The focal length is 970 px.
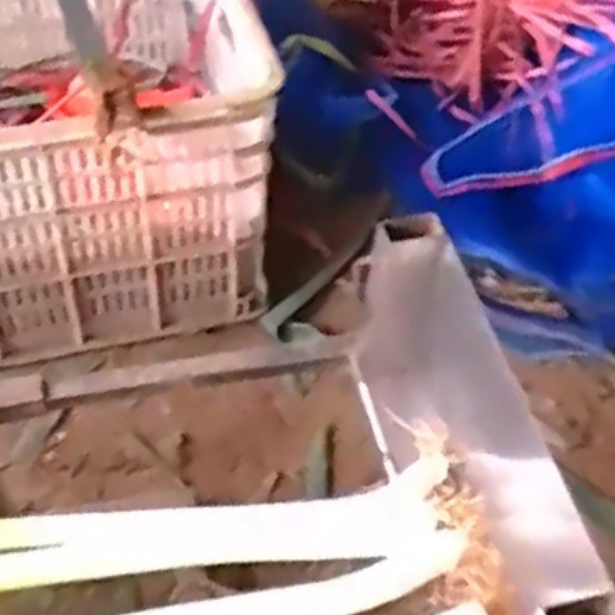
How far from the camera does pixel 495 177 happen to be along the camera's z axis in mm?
1126

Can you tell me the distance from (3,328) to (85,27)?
14.28 inches

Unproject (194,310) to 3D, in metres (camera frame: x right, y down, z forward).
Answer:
(-0.118, 0.003, 1.004)

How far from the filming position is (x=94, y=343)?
1002 mm

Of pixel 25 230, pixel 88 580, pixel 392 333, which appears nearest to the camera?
pixel 88 580

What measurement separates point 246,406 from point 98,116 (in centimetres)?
36.3

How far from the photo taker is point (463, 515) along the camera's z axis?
66.6 centimetres

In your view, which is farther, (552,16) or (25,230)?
(552,16)

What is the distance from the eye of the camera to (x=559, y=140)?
1180 mm

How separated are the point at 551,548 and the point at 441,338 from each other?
157mm

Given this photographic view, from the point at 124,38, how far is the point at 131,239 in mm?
302

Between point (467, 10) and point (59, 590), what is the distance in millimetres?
992

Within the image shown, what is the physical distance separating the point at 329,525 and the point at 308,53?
77.8cm

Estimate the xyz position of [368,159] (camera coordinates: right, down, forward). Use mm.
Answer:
(75, -182, 1192)

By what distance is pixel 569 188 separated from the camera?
44.60 inches

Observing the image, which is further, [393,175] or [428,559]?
[393,175]

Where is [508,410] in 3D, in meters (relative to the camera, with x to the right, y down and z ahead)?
(0.135, 0.070, 0.668)

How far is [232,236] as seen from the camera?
3.097 feet

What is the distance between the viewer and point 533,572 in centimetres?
62.8

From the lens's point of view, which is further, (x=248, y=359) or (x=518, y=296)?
(x=518, y=296)

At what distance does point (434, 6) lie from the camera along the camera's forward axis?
1.350m

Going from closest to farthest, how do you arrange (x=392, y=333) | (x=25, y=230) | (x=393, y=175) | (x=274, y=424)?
(x=392, y=333) → (x=25, y=230) → (x=274, y=424) → (x=393, y=175)

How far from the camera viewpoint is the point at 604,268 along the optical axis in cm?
116.0
